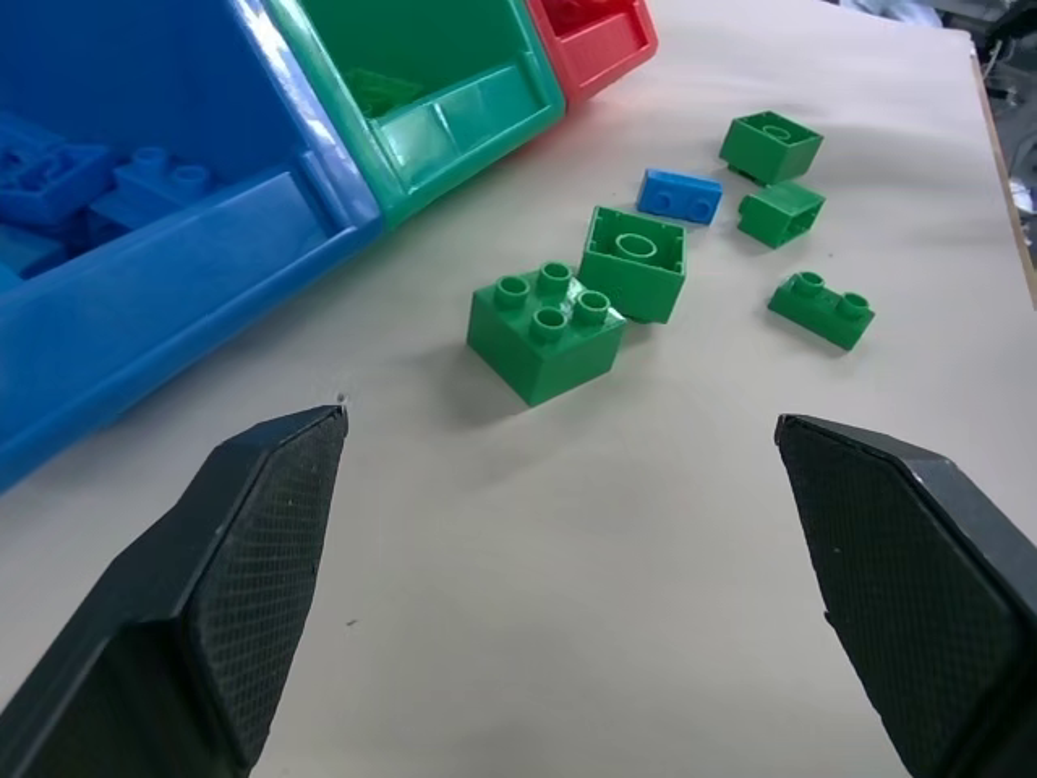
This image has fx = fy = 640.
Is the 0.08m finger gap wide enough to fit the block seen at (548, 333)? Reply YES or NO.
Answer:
YES
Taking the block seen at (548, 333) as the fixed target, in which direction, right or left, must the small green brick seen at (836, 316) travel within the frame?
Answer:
Left
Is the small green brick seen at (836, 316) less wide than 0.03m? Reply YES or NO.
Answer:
YES
